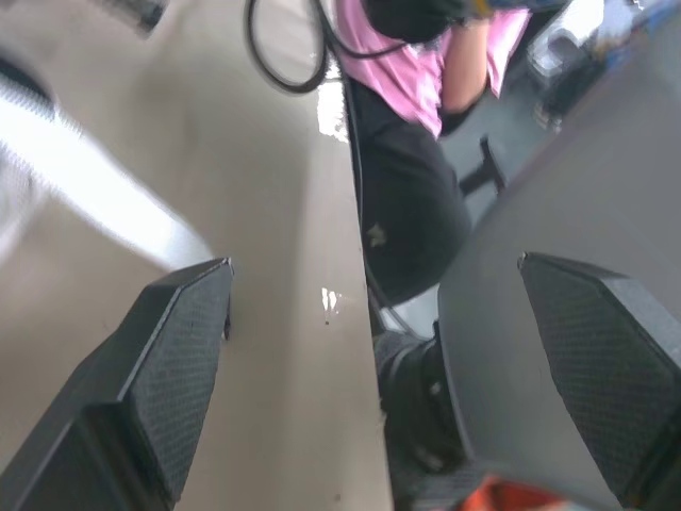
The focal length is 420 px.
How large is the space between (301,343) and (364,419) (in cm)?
4.5

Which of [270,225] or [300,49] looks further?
[300,49]

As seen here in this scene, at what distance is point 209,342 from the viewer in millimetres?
86

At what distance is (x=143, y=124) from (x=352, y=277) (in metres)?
0.14

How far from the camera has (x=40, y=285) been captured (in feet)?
0.47

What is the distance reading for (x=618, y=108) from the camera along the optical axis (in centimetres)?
18.7

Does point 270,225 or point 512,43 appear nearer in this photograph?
point 270,225

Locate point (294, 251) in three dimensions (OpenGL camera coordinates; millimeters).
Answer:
(-26, 0, -224)

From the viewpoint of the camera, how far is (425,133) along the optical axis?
87.7 centimetres

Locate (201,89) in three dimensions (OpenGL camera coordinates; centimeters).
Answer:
(-8.5, 9.7, -25.2)

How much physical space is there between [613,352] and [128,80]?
24.5 centimetres

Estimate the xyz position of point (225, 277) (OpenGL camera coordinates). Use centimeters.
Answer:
(-2.7, -0.6, -9.7)

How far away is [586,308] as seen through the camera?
7.8 centimetres

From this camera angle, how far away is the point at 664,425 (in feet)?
0.20

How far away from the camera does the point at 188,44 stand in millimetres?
269

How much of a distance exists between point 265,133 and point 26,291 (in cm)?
16.4

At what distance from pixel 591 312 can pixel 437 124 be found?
0.91 m

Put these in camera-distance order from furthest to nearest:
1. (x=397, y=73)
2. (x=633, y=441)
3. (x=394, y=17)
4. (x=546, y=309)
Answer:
(x=397, y=73) → (x=394, y=17) → (x=546, y=309) → (x=633, y=441)

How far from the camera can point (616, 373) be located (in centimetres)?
7.0

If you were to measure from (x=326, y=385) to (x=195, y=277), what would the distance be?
0.12 m

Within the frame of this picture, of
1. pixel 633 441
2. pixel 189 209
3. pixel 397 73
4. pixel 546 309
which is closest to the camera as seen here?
pixel 633 441

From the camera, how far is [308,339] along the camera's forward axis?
198 mm

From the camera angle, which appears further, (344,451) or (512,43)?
(512,43)
